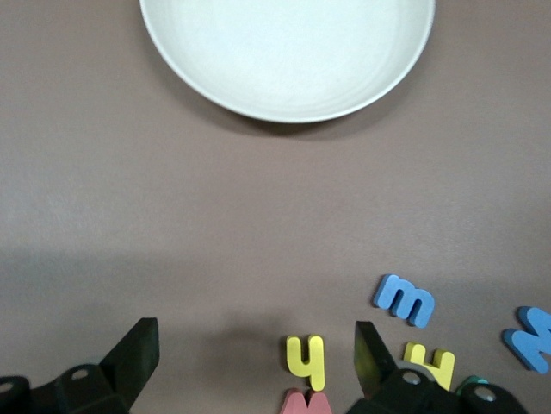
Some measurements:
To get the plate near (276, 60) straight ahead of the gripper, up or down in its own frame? up
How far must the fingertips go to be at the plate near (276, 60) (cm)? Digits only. 18.6
